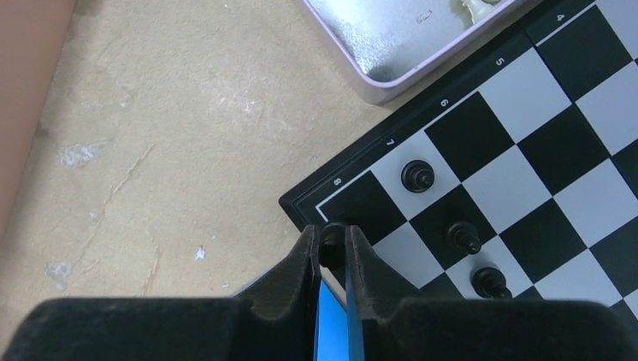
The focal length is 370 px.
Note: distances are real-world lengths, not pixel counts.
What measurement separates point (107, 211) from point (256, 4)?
139 millimetres

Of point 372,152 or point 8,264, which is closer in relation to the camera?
point 372,152

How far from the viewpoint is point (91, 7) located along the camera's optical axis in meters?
0.20

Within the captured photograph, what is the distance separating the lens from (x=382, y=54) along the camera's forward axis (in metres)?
0.19

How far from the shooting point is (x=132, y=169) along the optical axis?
0.684 ft

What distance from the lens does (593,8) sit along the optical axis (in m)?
0.17

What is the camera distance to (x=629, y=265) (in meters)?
0.17

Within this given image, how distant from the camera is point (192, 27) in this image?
199 mm

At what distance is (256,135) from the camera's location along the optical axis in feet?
0.66

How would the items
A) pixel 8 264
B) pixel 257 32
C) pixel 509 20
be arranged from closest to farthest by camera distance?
pixel 509 20
pixel 257 32
pixel 8 264

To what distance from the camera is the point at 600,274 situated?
172 millimetres

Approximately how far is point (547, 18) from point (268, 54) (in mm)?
135

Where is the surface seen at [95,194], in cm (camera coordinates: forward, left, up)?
(21.2, 12.5, -0.8)

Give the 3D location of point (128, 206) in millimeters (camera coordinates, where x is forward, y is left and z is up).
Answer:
(210, 106, -15)

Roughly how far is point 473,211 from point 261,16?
0.14 metres

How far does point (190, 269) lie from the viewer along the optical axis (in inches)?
8.27

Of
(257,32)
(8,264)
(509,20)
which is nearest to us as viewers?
(509,20)

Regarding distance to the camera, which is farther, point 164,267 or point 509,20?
point 164,267

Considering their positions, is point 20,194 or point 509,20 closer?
point 509,20

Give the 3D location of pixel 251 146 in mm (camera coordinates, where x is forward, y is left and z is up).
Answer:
(201, 36, 18)

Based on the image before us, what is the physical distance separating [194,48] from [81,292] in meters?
0.15

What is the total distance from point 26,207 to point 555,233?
28.4 cm

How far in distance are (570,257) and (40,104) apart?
0.29m
